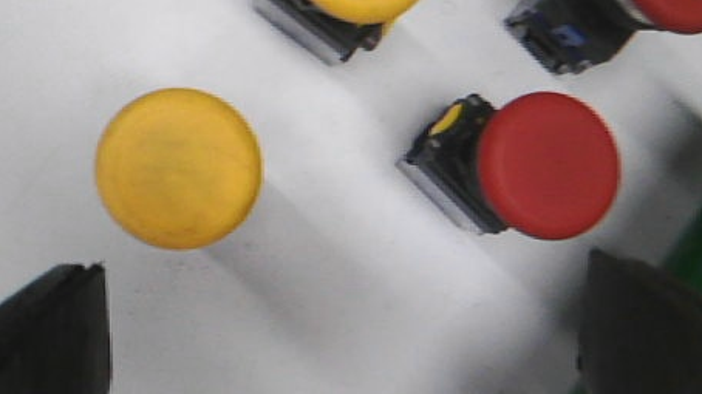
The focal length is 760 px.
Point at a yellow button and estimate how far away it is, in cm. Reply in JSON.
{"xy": [178, 170], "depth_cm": 17.5}
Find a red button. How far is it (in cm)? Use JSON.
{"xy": [546, 159], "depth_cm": 19.4}
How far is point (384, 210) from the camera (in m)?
0.262
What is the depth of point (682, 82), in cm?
28.7
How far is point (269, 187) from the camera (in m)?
0.254
